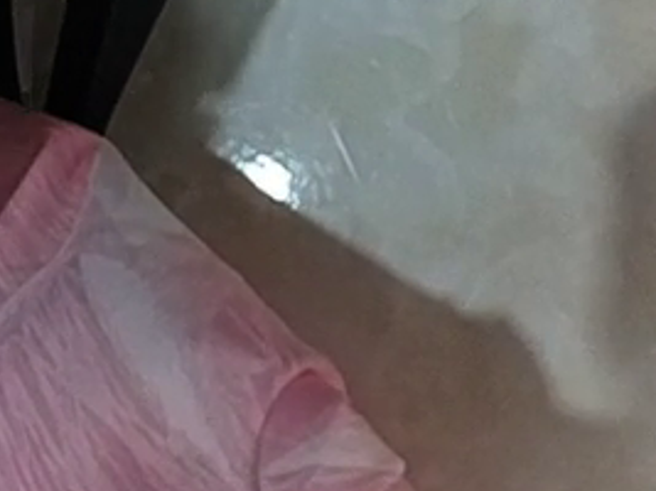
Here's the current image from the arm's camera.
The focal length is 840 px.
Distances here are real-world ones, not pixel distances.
Query: Please compute the straight-line distance between point (153, 445) and point (318, 374). Use a full sentence.
Result: The distance from point (153, 445) to point (318, 374) is 29 millimetres.
Query: What is the distance between the camera and point (180, 111)? Use a full sentence.
Result: The depth of point (180, 111) is 172 millimetres.
Query: Give the depth of point (367, 116) relative to the camera. Use a full sentence.
Result: As far as I can tell, point (367, 116) is 166 millimetres from the camera.
Query: quick q: point (190, 452) farther from cam than point (8, 60)? (yes/no)
Result: No.
Query: Report the depth value at point (153, 445). Use a full sentence.
Result: Point (153, 445) lies at roughly 118 millimetres from the camera.
Query: How far from the camera would you say point (318, 374) is? Use a full sentence.
Result: The camera sees point (318, 374) at a depth of 107 millimetres.
Query: does the camera sit more than 300 millimetres from point (615, 123)
(yes/no)
Result: No.
